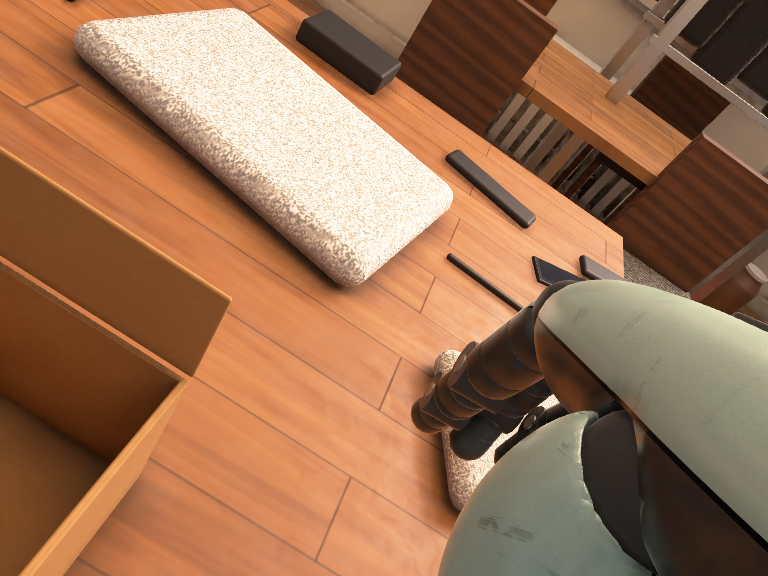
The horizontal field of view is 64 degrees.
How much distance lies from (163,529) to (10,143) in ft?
1.599

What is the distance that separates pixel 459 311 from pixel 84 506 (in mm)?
655

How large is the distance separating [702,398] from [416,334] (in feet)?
2.561

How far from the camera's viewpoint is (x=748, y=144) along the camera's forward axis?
3215 millimetres

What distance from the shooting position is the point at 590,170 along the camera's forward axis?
274.9cm

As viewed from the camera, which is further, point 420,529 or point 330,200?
point 330,200

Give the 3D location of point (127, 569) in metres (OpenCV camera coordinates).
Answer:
(-0.206, 0.226, 0.492)

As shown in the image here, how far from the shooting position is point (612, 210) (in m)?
3.398

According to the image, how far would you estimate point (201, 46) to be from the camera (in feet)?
3.102

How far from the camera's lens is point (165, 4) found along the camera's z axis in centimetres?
109.5

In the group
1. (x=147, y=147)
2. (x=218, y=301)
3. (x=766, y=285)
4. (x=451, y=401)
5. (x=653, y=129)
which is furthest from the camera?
(x=766, y=285)

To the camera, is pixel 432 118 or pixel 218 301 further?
pixel 432 118

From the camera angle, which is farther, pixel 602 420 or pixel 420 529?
pixel 420 529

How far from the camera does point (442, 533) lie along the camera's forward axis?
66.2 centimetres

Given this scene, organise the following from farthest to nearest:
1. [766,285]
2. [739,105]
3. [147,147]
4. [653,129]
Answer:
1. [766,285]
2. [653,129]
3. [739,105]
4. [147,147]

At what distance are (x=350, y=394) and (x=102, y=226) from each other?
40.7cm

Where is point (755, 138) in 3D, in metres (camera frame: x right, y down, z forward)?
(1.932, -0.778, 3.189)

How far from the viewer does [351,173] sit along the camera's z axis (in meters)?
0.923

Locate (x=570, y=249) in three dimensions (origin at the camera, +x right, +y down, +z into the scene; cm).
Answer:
(38.5, -7.9, 126.6)

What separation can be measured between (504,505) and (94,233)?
1.180 feet

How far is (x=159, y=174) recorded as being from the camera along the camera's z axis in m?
0.805

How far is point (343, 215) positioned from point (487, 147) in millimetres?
660

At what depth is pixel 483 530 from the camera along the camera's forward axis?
9.0 cm
